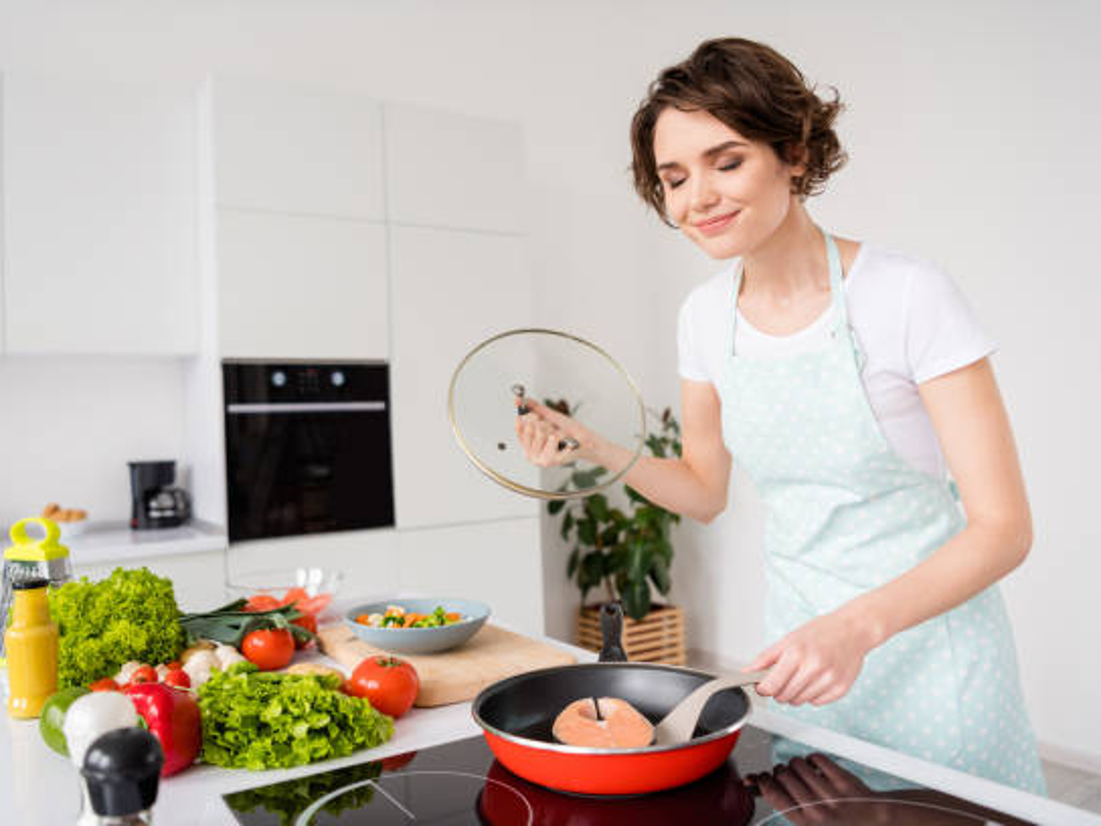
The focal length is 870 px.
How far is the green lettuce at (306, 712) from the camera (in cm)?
99.6
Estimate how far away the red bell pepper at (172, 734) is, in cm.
96.0
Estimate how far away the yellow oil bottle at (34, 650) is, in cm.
116.6
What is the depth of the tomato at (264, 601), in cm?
153.8
